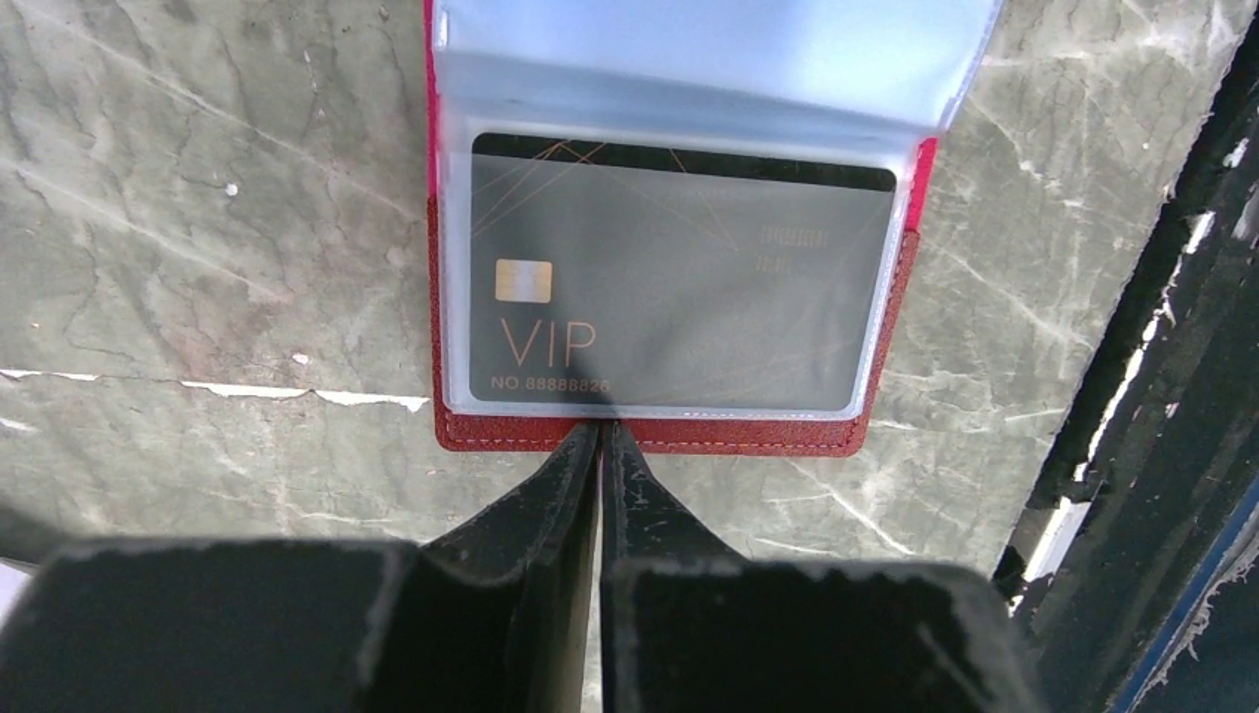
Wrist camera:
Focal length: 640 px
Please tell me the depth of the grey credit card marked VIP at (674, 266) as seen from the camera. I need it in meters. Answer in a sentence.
In this image, the depth of the grey credit card marked VIP at (674, 266) is roughly 0.130 m.
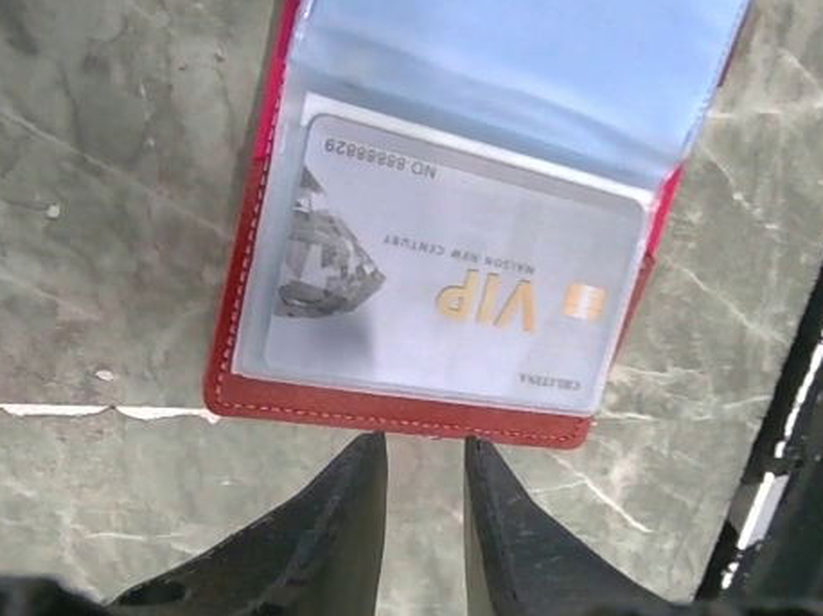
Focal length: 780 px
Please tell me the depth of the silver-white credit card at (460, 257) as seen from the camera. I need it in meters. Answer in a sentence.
In this image, the depth of the silver-white credit card at (460, 257) is roughly 0.177 m.
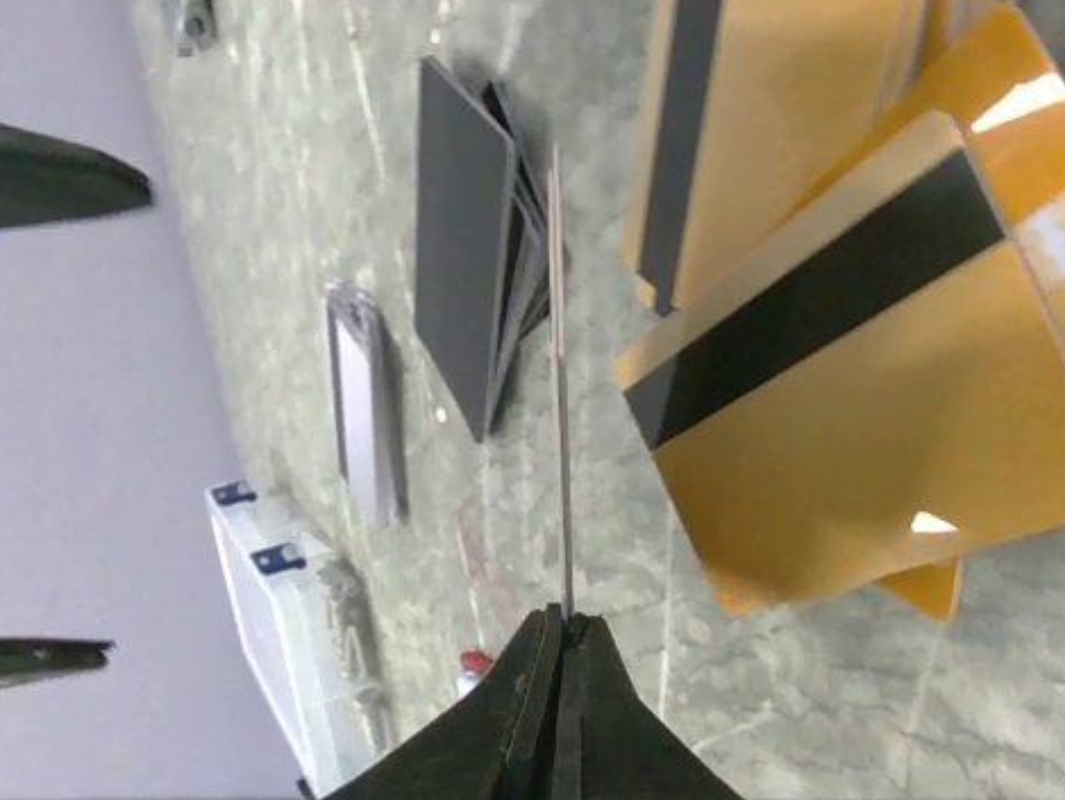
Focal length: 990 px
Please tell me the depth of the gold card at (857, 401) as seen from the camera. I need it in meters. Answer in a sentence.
In this image, the depth of the gold card at (857, 401) is roughly 0.143 m.
